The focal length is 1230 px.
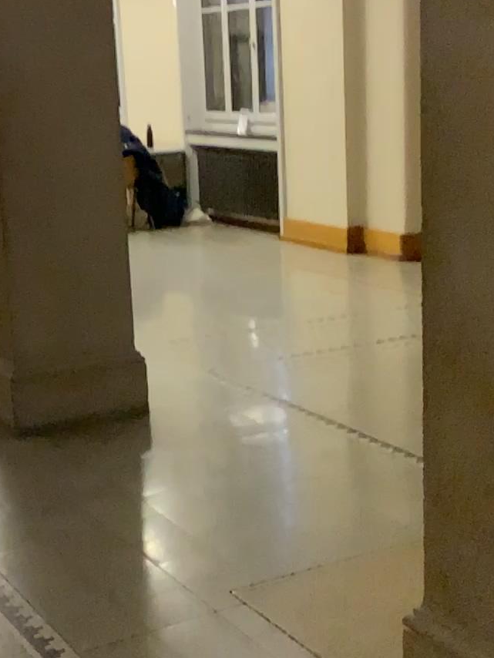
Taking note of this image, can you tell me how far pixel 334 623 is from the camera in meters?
3.29

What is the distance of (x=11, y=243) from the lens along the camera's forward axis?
16.6ft

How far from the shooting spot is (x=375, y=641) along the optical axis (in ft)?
10.4

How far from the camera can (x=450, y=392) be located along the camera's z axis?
2508mm

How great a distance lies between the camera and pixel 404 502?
422 cm

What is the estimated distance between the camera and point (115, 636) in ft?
10.8

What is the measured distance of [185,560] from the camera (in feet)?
12.3

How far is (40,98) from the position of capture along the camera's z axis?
5.02 m

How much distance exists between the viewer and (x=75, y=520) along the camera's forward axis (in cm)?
414
